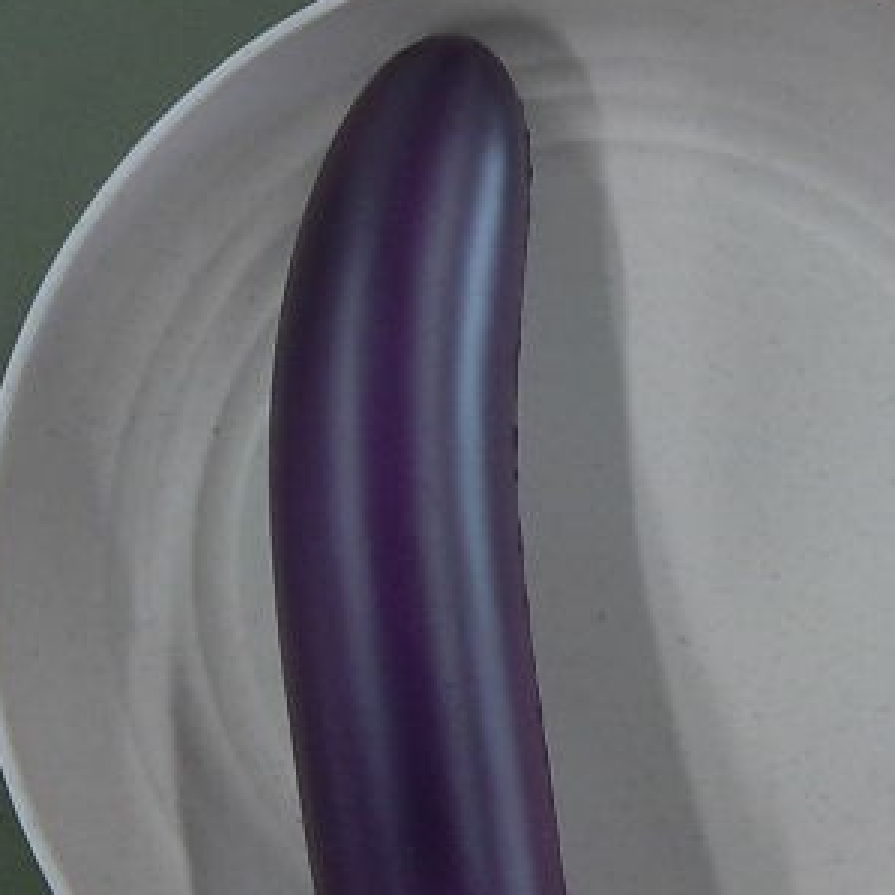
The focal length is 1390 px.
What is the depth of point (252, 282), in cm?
26.7
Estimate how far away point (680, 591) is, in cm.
26.8
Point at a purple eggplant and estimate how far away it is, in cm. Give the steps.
Position in the image: (393, 423)
Edges: (278, 616), (526, 596)
Apparent span = sqrt((526 - 278)^2 + (616 - 596)^2) = 249 px
Real span ≈ 4.1 cm
Distance = focal length * real span / apparent span = 1390 * 4.1 / 249 = 22.9 cm
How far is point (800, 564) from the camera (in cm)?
26.9
